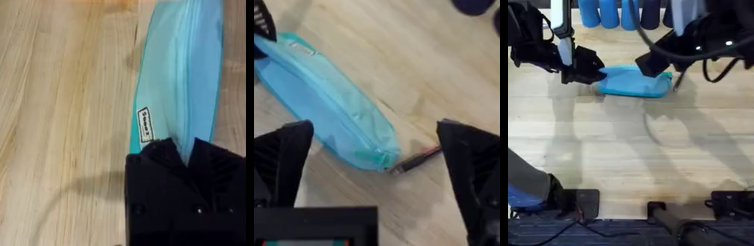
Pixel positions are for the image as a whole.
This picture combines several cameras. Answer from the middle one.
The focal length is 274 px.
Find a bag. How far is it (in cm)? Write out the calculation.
Position in the image: (329, 111)
Edge pixels: (260, 36), (392, 166)
Apparent size = sqrt((392 - 260)**2 + (166 - 36)**2) = 185 px
Real size ~ 20.7 cm
Depth = focal length * real size / apparent size = 274 * 20.7 / 185 = 30.7 cm
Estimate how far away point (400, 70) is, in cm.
41.0
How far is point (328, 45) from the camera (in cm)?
40.3
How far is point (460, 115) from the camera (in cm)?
41.0
